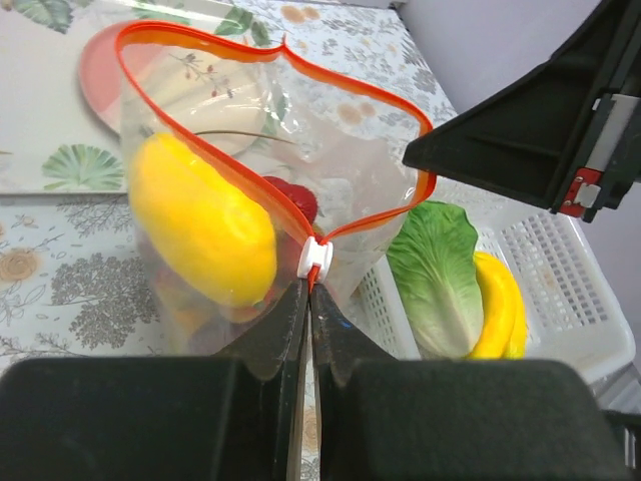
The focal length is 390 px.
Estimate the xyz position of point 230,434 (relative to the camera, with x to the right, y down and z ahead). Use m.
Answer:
(-0.007, 0.016, 0.033)

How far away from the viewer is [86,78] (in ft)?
1.357

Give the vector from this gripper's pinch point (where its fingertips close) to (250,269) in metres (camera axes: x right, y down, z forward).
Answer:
(-0.024, -0.008, 0.013)

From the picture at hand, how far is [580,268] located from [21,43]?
0.720 meters

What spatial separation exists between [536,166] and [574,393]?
17.7cm

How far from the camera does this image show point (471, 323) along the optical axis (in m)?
0.415

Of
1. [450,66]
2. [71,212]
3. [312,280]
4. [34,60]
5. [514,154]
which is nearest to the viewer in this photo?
[312,280]

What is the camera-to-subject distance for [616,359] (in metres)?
0.457

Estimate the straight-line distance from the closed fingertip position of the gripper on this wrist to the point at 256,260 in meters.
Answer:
0.028

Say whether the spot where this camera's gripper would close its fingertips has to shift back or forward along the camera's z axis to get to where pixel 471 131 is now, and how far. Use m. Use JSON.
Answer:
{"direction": "forward", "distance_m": 0.048}

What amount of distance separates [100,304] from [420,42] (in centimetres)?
75.8

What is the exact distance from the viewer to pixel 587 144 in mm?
157

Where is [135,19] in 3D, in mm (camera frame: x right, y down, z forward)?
(-222, -282, 487)

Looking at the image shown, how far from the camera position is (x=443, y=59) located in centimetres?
75.8

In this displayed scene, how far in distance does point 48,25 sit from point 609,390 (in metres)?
0.892

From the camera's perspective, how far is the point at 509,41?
0.650m

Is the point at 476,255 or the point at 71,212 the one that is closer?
the point at 71,212

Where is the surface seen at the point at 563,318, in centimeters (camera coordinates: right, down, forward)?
(34.7, 10.2, 53.7)

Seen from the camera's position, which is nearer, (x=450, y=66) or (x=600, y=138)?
(x=600, y=138)

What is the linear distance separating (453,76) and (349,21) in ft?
0.738

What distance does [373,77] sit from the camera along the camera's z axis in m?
0.654

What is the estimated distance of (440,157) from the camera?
0.685 ft

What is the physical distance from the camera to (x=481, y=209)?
0.562m

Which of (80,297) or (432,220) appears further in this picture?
(432,220)

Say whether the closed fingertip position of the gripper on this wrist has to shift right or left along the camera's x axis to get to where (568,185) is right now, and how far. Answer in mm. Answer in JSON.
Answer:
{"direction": "right", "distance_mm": 109}

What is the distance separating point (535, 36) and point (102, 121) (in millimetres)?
642

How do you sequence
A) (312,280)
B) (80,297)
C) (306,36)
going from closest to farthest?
1. (312,280)
2. (80,297)
3. (306,36)
